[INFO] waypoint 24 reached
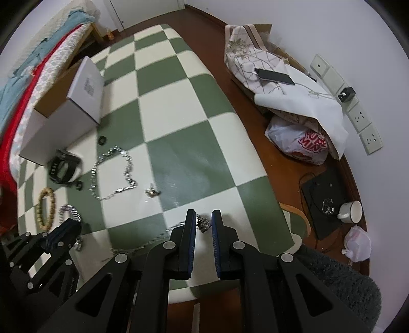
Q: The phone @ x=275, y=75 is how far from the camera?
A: About 46.1cm
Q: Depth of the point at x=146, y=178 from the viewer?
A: About 15.6cm
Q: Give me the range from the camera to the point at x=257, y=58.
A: About 50.3cm
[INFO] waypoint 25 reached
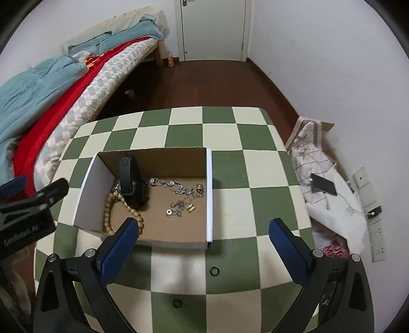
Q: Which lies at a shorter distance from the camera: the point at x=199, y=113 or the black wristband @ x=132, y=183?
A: The black wristband @ x=132, y=183
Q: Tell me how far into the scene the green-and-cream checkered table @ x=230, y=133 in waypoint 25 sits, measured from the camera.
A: About 31.4cm
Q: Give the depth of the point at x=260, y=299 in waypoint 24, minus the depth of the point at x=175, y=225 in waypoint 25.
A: -17.6cm
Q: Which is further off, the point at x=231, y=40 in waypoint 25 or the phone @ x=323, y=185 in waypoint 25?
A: The point at x=231, y=40 in waypoint 25
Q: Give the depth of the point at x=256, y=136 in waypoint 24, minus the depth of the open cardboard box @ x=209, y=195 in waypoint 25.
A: 45.4cm
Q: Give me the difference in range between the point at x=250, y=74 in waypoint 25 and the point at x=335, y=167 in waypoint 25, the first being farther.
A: About 93.5cm
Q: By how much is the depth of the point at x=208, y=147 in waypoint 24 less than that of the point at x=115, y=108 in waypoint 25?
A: 98.0cm
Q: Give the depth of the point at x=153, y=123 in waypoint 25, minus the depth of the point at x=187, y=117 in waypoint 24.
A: 16.7cm
